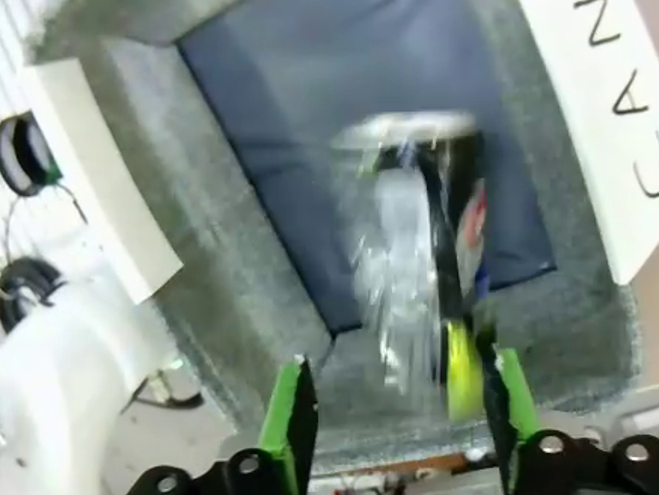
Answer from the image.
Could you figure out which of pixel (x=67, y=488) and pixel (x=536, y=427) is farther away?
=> pixel (x=67, y=488)
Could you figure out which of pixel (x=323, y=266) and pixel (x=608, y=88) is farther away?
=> pixel (x=323, y=266)
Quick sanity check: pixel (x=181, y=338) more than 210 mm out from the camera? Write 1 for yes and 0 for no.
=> 1
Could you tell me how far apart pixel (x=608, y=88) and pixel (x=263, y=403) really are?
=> 256 mm
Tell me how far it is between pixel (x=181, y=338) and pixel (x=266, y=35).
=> 174 mm
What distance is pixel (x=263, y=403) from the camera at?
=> 326 mm
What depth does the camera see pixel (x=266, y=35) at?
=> 297 mm
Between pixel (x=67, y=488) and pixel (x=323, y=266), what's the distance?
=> 236 mm
